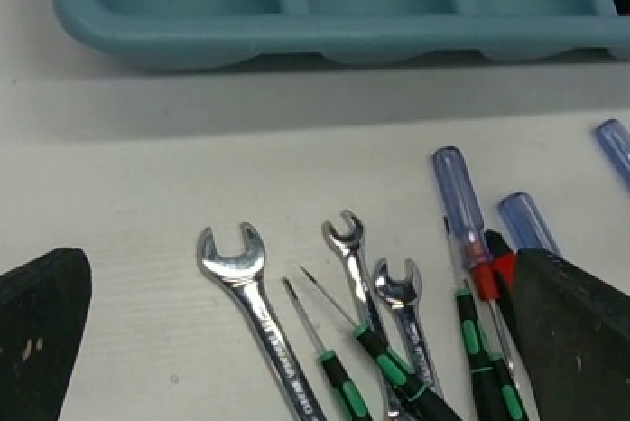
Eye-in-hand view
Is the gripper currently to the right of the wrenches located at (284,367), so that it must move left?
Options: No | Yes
Yes

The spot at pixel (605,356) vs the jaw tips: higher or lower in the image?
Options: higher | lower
lower

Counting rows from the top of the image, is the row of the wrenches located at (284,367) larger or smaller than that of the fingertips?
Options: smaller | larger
larger

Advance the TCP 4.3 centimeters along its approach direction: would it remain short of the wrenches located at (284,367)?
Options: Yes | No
Yes

